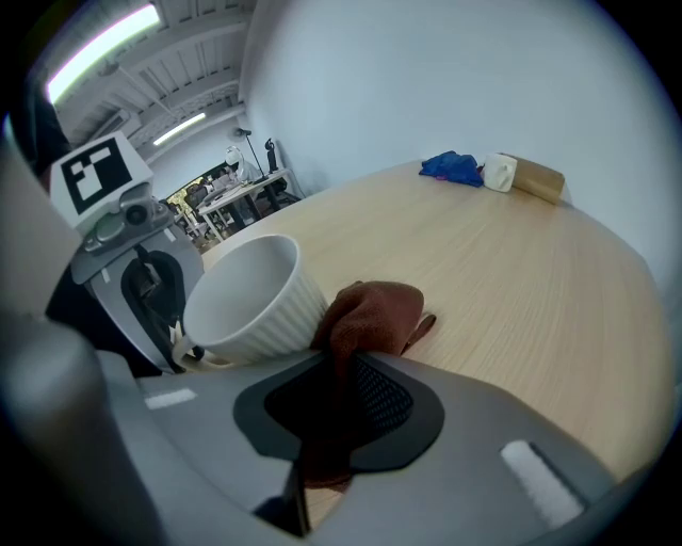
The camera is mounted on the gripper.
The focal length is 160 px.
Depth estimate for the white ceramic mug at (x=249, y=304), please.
12.4 cm

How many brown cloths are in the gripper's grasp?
There is one brown cloth in the gripper's grasp.

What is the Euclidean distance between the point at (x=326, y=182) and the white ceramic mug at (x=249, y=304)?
178.0 cm

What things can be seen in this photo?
In view are a white ribbed mug, a brown cloth, a blue cloth-like item, a white item and a brown item by the wall, a wooden table, gray grippers, a black-and-white square marker, and ceiling lights.

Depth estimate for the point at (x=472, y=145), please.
42.5 cm

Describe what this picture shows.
A gray gripper holds a brown cloth beside a white ribbed mug over a pale wooden table, with a second gripper to the left and a few items near the wall.

